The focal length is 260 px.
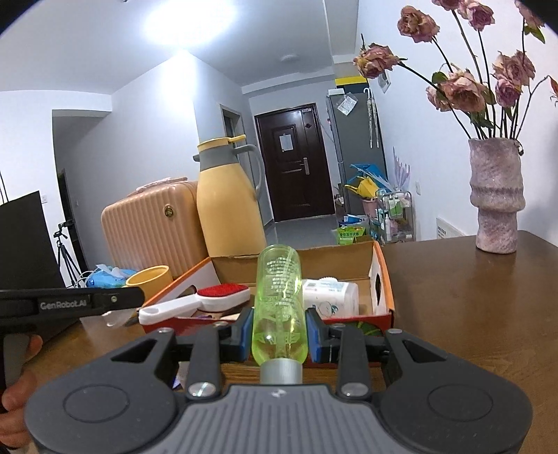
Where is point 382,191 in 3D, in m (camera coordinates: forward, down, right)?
(2.176, -0.551, 0.923)

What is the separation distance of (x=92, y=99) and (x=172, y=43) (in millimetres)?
1364

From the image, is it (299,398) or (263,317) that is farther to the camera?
(263,317)

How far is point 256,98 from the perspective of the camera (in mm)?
4244

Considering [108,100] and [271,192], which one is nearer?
[108,100]

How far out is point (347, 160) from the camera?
2.788 metres

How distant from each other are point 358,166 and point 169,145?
2161 millimetres

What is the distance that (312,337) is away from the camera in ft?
0.351

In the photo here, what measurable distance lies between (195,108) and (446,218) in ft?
8.968

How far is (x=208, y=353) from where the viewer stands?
0.074 metres

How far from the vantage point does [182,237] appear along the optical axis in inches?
22.22

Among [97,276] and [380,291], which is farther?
[97,276]

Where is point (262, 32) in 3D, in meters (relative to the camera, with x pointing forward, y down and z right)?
(2.247, -2.601, -0.202)

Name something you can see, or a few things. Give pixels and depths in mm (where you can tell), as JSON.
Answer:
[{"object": "bright ceiling light", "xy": [190, 23]}, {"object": "dark door", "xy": [296, 163], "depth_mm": 4505}, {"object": "brown wooden tabletop", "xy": [470, 297], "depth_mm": 310}]

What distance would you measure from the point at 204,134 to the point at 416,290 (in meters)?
2.963

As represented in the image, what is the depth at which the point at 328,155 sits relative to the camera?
432.3cm

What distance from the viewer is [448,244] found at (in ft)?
1.703

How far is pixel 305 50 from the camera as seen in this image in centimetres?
287.9
